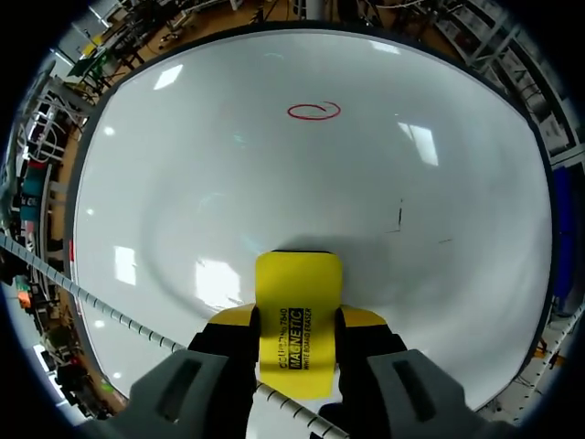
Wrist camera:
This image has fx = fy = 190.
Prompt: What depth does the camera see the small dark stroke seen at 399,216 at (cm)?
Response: 12.8 cm.

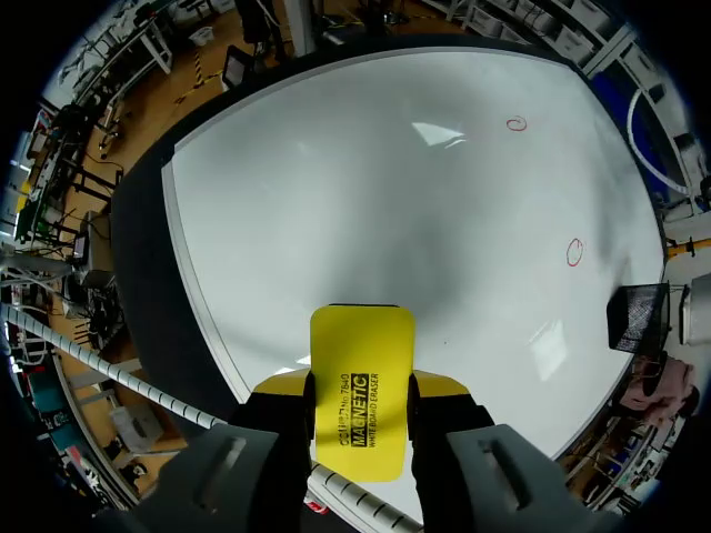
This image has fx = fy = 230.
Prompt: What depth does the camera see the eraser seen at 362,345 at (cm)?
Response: 9.8 cm.

